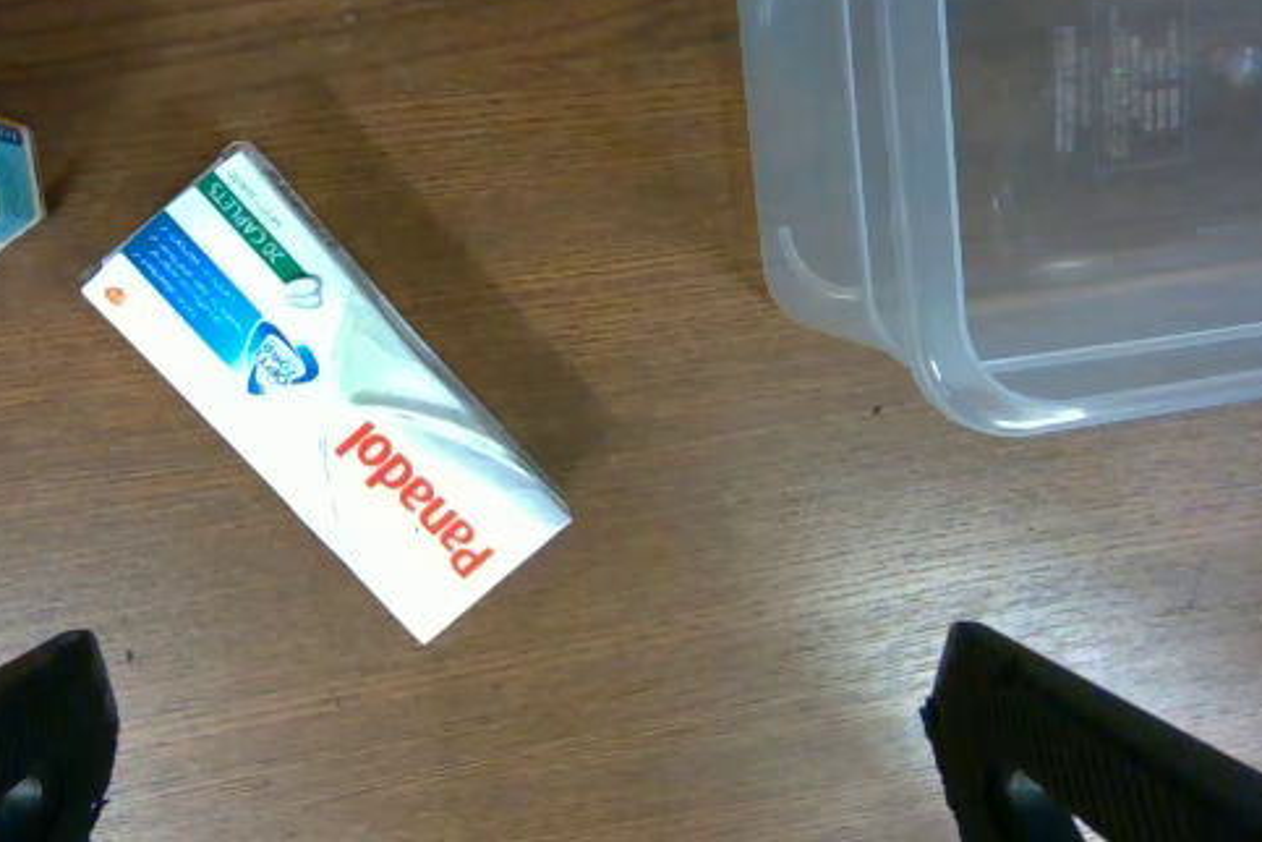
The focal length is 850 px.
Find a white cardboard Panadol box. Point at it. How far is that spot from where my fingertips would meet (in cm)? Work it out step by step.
Where the fingertips would meet: at (522, 674), depth ≈ 9.5 cm
White cardboard Panadol box: at (233, 294), depth ≈ 19.6 cm
Ahead = object depth − fingertip depth = 19.6 − 9.5 = 10.1 cm
Right of the fingertips ≈ -6.8 cm
Down from the fingertips ≈ -5.2 cm
Total distance = √(ahead² + right² + down²) = √(10.1² + (-6.8)² + (-5.2)²) = 13.2 cm
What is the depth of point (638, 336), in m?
0.24
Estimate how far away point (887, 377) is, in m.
0.25
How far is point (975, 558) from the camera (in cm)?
25.9
